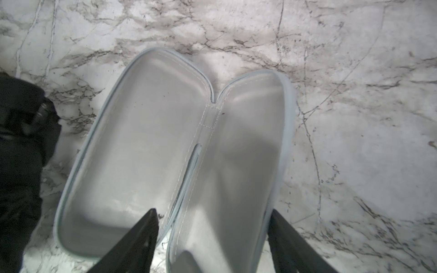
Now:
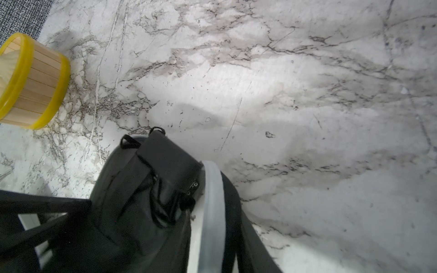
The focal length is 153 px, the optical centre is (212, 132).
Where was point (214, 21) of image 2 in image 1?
[159, 18]
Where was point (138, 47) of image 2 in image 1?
[75, 34]
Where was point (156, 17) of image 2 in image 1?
[96, 5]
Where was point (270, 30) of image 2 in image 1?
[206, 32]
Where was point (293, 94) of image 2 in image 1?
[224, 81]
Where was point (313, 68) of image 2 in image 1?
[236, 62]
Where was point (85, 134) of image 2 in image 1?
hidden
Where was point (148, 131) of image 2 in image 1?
[93, 118]
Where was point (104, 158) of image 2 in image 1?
hidden
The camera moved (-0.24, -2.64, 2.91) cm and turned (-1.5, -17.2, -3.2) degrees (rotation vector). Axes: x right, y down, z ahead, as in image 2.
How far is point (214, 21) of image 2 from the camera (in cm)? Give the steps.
Same point in image 1: (159, 18)
Lens distortion: small, but non-square pixels can throw off triangulation
Estimated depth ≈ 18.7 cm
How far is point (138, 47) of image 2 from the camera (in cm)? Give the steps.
Same point in image 1: (75, 34)
Lens distortion: small, but non-square pixels can throw off triangulation
Estimated depth ≈ 23.5 cm
